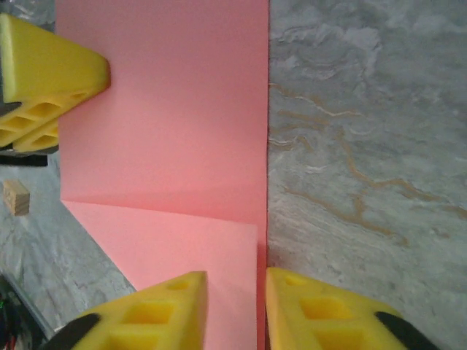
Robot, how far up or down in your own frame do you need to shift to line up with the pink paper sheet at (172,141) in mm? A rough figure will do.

31 millimeters up

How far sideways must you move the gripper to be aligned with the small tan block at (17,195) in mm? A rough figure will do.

268 millimeters to the left

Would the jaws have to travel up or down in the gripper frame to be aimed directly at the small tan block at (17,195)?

down

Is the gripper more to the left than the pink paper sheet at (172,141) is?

no

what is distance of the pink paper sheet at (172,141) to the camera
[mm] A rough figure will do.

129 millimeters

